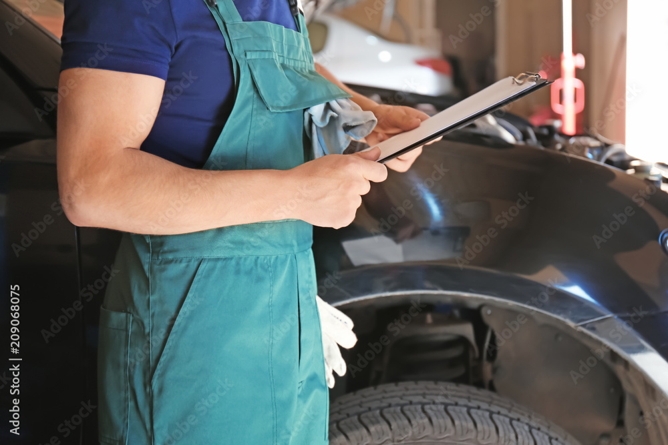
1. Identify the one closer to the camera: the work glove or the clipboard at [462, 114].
the clipboard
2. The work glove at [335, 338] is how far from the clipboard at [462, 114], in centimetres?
about 35.3 cm
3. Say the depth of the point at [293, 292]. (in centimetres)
about 81.8 cm
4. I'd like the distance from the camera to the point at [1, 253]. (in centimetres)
about 92.6 cm
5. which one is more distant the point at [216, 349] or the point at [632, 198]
the point at [632, 198]
